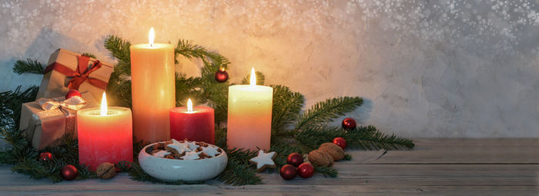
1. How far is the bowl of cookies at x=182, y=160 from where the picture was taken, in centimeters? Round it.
Its depth is about 119 centimeters.
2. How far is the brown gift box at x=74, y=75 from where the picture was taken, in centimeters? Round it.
Its depth is about 138 centimeters.
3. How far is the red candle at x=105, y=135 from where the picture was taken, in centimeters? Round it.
Its depth is about 125 centimeters.
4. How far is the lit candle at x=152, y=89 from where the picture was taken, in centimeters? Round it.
Its depth is about 135 centimeters.
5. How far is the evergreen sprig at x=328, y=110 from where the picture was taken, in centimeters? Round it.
Its depth is about 149 centimeters.
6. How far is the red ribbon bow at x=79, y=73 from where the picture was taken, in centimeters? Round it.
Its depth is about 138 centimeters.
